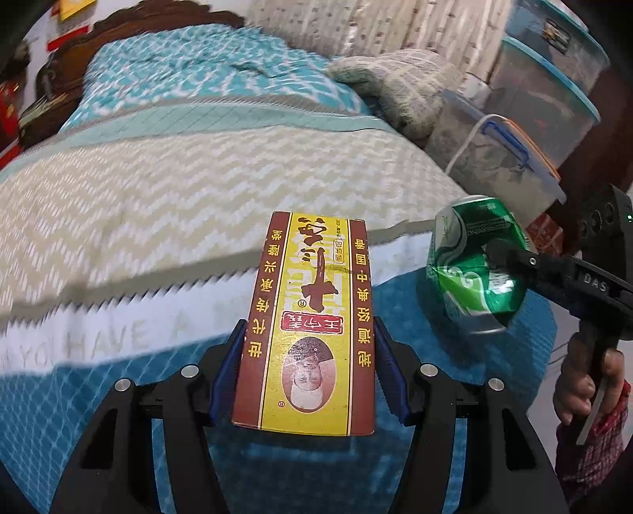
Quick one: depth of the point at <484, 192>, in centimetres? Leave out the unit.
54.7

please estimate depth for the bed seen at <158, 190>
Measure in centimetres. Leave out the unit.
21.0

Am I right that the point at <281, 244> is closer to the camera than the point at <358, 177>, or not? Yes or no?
yes

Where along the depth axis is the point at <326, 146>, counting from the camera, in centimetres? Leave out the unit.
36.9

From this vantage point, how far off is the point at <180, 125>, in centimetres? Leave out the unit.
31.2

